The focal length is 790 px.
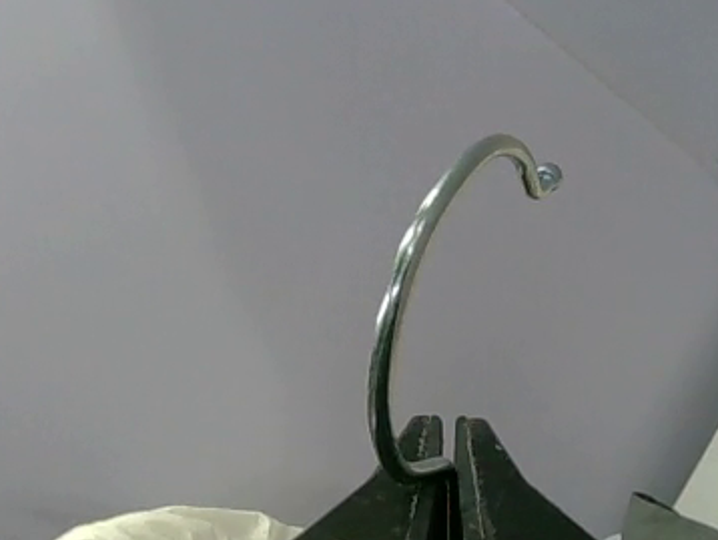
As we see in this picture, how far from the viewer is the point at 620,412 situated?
37.33 inches

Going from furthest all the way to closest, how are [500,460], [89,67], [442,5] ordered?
[442,5] → [89,67] → [500,460]

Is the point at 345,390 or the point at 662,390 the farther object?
the point at 662,390

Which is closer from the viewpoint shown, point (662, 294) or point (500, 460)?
point (500, 460)

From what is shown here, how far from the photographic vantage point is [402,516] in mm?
91

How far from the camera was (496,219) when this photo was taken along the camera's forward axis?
90.9 cm

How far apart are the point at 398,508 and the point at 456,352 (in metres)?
0.812

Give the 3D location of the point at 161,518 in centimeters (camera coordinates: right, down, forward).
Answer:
(-14.4, 18.3, 58.8)

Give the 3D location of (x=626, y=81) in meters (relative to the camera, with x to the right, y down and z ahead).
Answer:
(0.314, -0.222, 0.910)

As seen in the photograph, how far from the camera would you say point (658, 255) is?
37.93 inches

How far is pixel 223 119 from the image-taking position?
83.3 cm

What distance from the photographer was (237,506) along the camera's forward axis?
0.831 m

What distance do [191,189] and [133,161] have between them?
60mm

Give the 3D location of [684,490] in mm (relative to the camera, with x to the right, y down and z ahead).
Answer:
(393, 266, 902)

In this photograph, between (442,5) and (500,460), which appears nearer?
(500,460)

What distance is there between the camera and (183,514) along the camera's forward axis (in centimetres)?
59.5

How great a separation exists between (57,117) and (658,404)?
0.755 m

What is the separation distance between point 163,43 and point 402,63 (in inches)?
9.76

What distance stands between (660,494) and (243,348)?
0.555m

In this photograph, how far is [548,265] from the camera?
92.5cm

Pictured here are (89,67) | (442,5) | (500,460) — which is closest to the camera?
(500,460)

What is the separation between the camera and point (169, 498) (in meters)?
0.815

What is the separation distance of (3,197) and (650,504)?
68.0 centimetres
